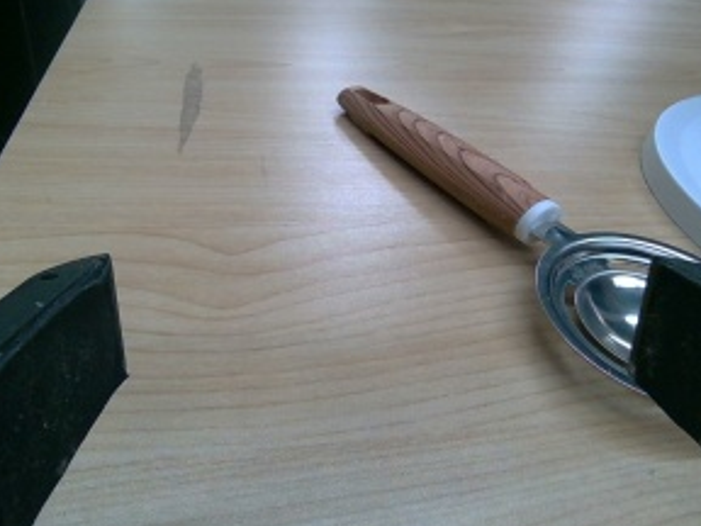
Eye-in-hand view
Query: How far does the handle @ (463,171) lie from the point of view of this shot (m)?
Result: ~0.200 m.
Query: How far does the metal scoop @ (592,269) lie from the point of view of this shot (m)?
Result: ~0.172 m.
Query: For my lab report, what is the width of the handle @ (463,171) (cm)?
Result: ~2.0 cm.
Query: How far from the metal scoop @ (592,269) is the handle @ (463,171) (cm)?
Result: ~5.8 cm.
